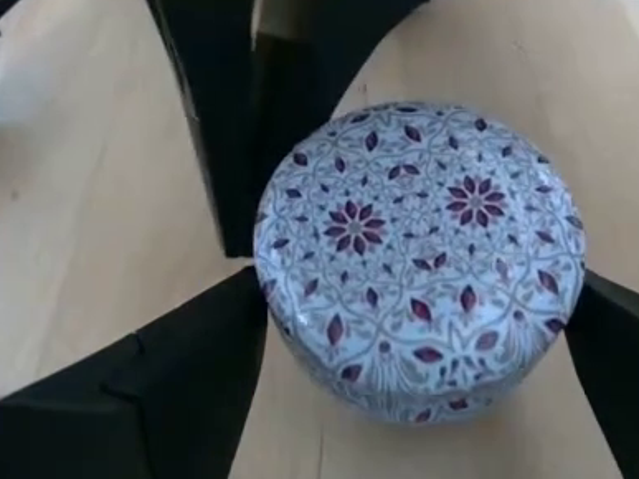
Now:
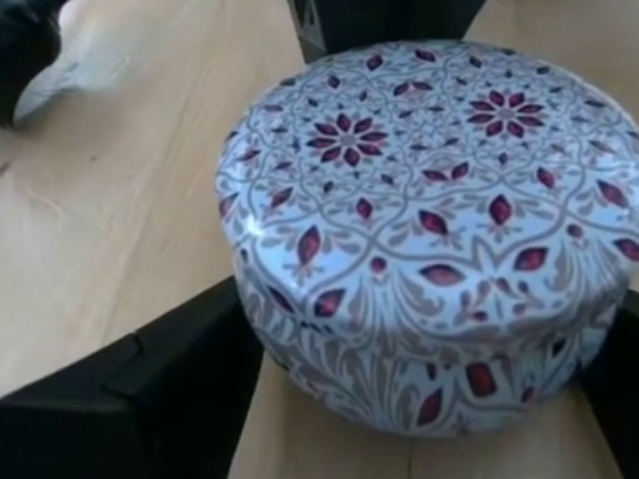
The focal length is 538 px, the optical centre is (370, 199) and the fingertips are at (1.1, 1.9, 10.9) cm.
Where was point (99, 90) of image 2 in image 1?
[13, 125]
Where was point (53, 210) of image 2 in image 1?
out of view
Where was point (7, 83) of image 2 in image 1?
out of view
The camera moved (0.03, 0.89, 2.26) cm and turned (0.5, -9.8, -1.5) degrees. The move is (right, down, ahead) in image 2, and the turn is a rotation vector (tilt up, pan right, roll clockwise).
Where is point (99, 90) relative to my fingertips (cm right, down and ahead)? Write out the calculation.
Same point in image 1: (13, 125)
Lens distortion: small
With the camera's turn undone = (13, 125) rotated by (-0.5, 9.8, 1.5) degrees = (135, 129)
Shift in y = 129 - 90 = 39 px
Pixels from centre = 129 - 199 = -70 px
Depth = (focal length · move down - pixels from centre · move ahead) / shift = (538 · 0.89 - (-70) · 2.26) / 39 = (478.82 - (-158.2)) / 39 = 637.02 / 39 = 16.3 cm
Right of the camera = (x - centre x) · depth / focal length = (99 - 370) · 16.3 / 538 = -8.2 cm
Down from the camera = (y - centre y) · depth / focal length = (90 - 199) · 16.3 / 538 = -3.3 cm
From the fingertips = (right, down, depth) - fingertips = (-8.2, -3.3, 16.3) - (1.1, 1.9, 10.9) = (-9.3, -5.2, 5.4) cm
Would the fingertips close on that exact spot? no
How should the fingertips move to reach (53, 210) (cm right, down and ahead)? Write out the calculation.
Same point in image 1: out of view, so can't triangulate
Depth by eye ≈ 13.1 cm
Right of the camera = (x - centre x) · depth / focal length = (53 - 370) · 13.1 / 538 = -7.7 cm
Down from the camera = (y - centre y) · depth / focal length = (210 - 199) · 13.1 / 538 = 0.3 cm
From the fingertips = (right, down, depth) - fingertips = (-7.7, 0.3, 13.1) - (1.1, 1.9, 10.9) = (-8.8, -1.6, 2.2) cm
Would the fingertips close on that exact spot? no
